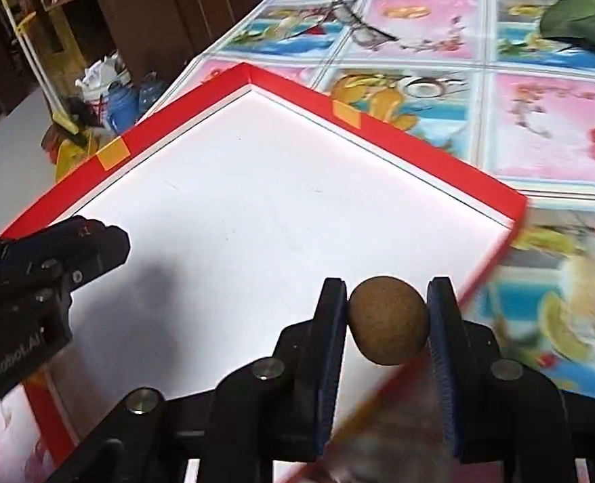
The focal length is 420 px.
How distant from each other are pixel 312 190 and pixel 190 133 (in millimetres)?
126

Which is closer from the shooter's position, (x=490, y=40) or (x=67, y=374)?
(x=67, y=374)

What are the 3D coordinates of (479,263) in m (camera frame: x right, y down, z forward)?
(0.087, 0.012, 0.189)

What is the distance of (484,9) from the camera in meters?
0.341

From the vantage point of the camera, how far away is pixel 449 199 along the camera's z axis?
0.710 ft

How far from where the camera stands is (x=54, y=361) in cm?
21.1

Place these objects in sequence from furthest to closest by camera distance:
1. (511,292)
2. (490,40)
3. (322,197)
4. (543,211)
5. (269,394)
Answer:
(490,40)
(322,197)
(543,211)
(511,292)
(269,394)

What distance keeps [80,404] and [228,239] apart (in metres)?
0.128

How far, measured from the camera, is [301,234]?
22.6 cm

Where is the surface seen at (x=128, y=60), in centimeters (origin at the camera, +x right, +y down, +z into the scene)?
(-69.4, -66.7, 143.4)

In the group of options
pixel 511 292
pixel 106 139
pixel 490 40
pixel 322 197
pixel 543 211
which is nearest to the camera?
pixel 511 292

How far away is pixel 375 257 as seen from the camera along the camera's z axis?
8.11 inches

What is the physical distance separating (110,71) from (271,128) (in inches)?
61.04

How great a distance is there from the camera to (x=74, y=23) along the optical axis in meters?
1.511

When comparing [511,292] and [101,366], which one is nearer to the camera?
[511,292]

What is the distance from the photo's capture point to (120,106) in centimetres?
140.2

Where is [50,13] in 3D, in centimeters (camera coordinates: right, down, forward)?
(-119.8, -95.1, 145.8)

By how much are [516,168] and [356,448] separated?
0.180 meters

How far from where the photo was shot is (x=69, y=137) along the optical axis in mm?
1759

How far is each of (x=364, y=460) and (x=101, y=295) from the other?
17.2cm

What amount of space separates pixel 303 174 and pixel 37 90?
3.425 meters

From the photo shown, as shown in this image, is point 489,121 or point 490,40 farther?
point 490,40

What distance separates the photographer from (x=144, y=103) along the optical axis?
135.8 centimetres
